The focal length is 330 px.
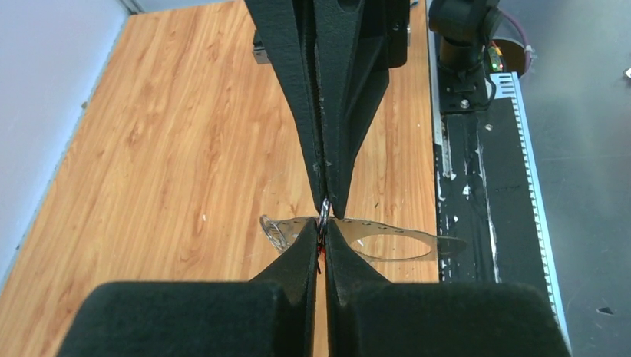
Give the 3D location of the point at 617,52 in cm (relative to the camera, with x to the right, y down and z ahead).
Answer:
(45.1, -18.8, 48.1)

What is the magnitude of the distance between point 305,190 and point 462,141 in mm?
243

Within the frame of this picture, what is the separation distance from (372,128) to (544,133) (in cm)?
24.3

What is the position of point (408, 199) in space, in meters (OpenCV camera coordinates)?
(0.130, 0.030, 0.464)

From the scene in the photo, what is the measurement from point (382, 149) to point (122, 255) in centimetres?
44.9

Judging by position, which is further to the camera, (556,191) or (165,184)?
(165,184)

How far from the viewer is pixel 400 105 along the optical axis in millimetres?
534

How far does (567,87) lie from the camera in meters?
0.477

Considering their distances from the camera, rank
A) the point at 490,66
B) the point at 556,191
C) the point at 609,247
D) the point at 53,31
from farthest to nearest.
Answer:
the point at 53,31, the point at 490,66, the point at 556,191, the point at 609,247

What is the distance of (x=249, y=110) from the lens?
0.605 m

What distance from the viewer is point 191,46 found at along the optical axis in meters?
0.724

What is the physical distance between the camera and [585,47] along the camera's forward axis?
19.61 inches

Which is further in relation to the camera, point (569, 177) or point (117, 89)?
point (117, 89)

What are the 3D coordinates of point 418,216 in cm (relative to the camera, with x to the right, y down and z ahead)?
(14.2, 5.2, 45.1)

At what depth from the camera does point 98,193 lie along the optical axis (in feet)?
1.992

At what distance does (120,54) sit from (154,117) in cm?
24.8

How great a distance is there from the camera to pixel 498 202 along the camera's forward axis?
430 mm

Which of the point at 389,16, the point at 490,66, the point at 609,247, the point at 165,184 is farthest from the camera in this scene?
the point at 165,184

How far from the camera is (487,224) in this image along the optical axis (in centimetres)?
42.3

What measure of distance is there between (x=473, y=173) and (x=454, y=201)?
50mm

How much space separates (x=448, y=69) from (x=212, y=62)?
458 millimetres

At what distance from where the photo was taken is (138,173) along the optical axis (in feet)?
1.980

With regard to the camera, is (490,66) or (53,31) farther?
(53,31)
